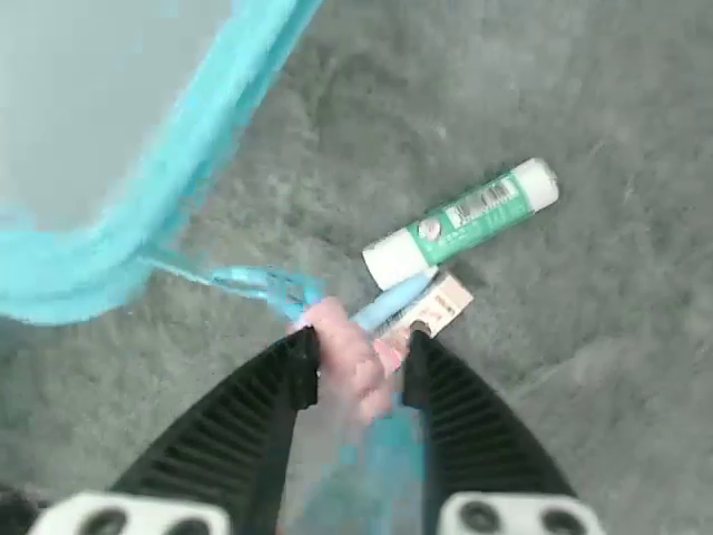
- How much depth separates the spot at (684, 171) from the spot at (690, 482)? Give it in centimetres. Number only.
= 4.4
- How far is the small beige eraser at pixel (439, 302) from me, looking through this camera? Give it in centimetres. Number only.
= 22.1
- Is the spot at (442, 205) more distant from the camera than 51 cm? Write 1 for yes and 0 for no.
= 0
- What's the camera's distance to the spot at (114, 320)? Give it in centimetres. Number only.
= 23.4
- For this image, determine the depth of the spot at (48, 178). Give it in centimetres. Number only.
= 21.6
